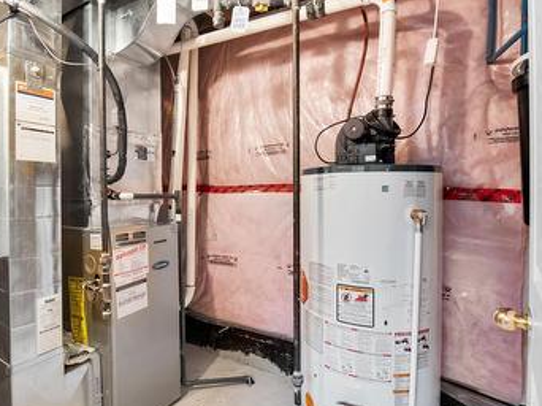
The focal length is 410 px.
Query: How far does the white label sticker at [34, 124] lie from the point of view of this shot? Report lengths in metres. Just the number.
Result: 1.423
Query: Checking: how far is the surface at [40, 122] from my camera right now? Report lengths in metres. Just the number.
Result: 1.440
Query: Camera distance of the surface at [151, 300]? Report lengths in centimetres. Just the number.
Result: 171.5
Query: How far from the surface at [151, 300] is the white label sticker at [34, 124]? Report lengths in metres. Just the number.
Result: 0.830
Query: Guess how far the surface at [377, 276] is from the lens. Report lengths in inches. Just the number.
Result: 50.8
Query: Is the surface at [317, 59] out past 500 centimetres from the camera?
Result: No.
